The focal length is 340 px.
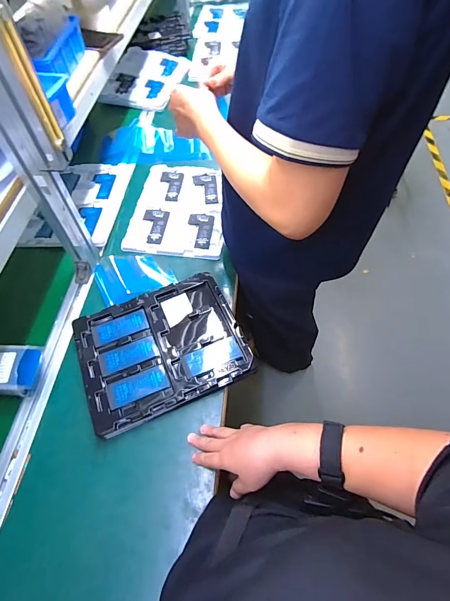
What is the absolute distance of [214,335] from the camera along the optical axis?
1.924ft

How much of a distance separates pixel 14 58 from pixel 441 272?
70.17 inches

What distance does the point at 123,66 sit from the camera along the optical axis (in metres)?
1.113

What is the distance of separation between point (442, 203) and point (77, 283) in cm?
192.0

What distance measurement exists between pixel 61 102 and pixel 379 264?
63.45 inches

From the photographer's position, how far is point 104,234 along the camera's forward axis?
0.755 metres

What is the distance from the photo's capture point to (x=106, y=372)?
1.869 ft

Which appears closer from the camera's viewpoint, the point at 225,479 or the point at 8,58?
the point at 8,58

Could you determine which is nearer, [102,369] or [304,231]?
[304,231]

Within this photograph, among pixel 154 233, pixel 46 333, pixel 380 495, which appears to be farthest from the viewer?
pixel 154 233

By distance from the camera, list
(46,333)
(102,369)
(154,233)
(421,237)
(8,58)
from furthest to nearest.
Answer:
(421,237) > (154,233) > (46,333) > (102,369) > (8,58)

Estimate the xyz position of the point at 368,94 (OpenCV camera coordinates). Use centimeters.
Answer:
(11.9, -17.2, 28.4)

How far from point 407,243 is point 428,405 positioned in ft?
2.540

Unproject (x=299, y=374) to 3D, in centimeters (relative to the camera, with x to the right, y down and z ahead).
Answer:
(28.7, 28.6, 133.2)

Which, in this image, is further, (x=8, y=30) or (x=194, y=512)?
(x=194, y=512)

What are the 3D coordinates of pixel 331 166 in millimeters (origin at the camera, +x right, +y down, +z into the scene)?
(107, -135, 344)

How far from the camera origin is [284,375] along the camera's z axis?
4.308ft

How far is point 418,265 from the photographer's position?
1684 millimetres

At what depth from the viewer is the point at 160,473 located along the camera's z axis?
1.656ft

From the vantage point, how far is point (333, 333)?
5.934 ft

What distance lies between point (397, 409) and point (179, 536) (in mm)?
1417

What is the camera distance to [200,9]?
1456mm

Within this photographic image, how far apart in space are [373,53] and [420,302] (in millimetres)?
1612
